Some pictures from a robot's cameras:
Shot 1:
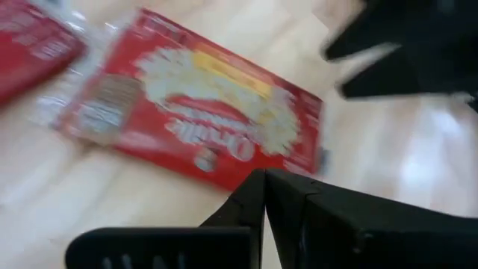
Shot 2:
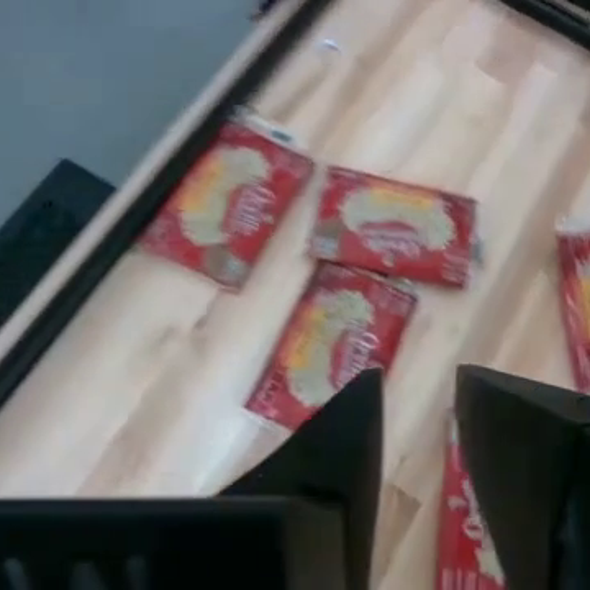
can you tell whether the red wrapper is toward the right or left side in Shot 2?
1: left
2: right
2
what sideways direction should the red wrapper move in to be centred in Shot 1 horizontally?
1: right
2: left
1
